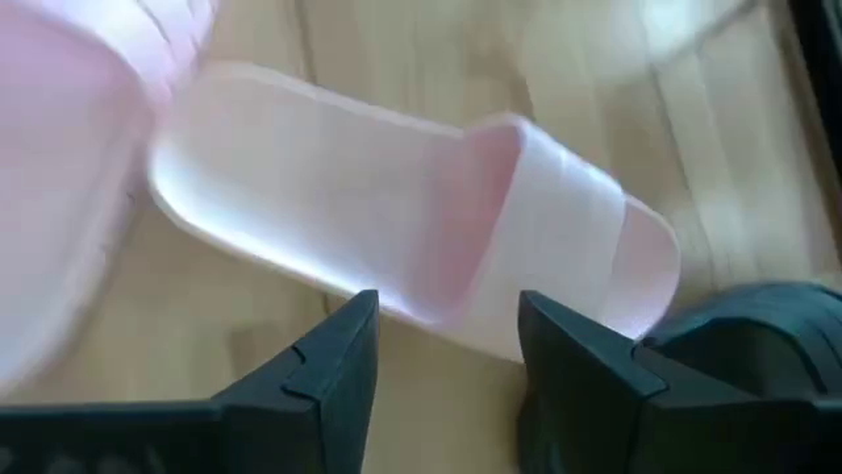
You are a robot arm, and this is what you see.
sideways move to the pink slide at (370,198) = Left: 36 millimetres
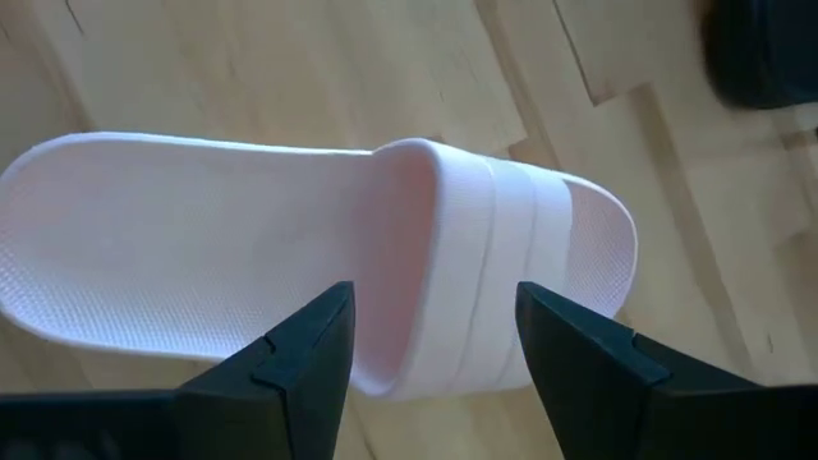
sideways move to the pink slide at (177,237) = Left: 95 millimetres
